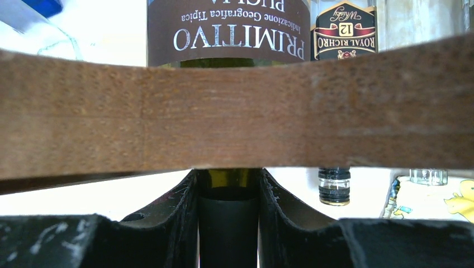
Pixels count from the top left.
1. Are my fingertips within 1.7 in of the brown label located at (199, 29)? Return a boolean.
False
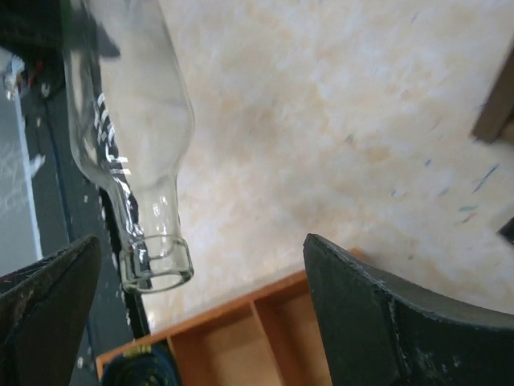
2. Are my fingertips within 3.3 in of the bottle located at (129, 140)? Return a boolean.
True
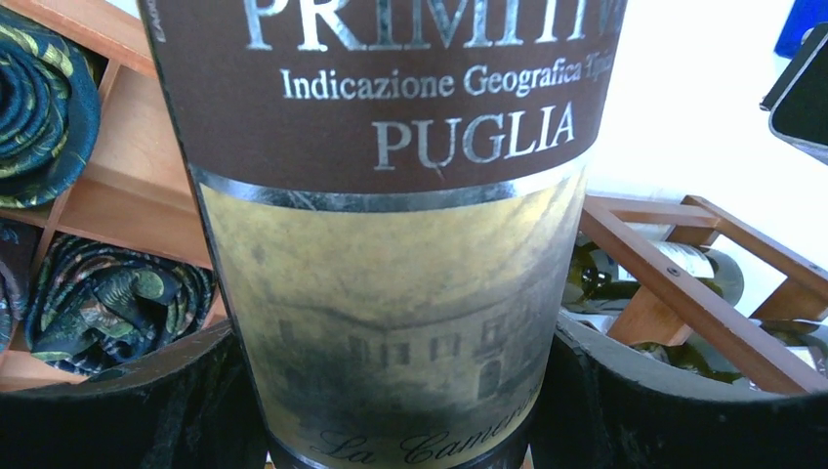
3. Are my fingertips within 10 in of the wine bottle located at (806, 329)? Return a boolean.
False
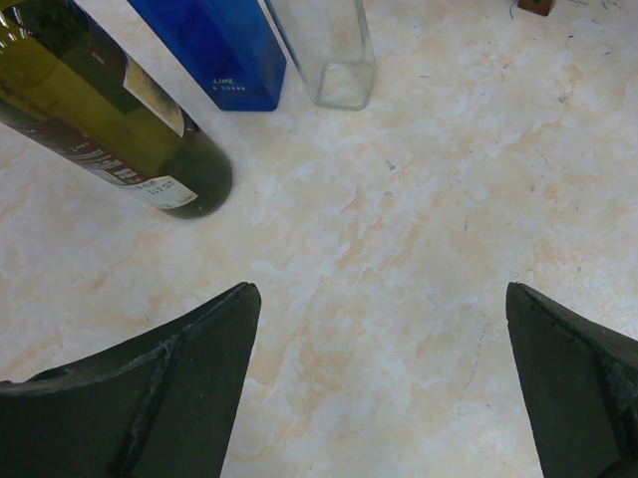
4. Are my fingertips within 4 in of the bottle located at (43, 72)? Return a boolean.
False
